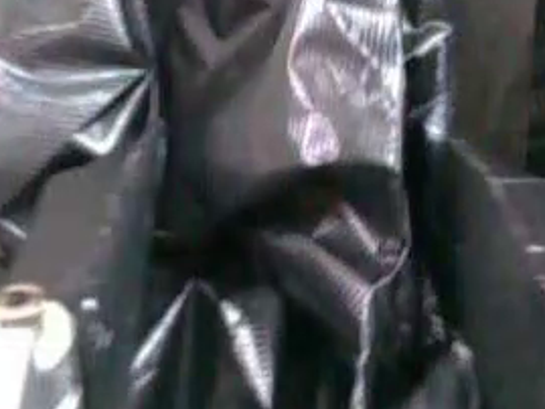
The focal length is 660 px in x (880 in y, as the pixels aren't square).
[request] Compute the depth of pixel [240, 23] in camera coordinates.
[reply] 119 millimetres.
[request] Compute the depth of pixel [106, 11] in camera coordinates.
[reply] 118 millimetres.
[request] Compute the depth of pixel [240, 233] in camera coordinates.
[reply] 117 millimetres.
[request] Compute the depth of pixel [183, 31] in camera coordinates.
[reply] 125 millimetres.
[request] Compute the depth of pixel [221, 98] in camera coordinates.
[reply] 121 millimetres.
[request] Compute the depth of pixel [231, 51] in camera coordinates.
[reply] 120 millimetres.
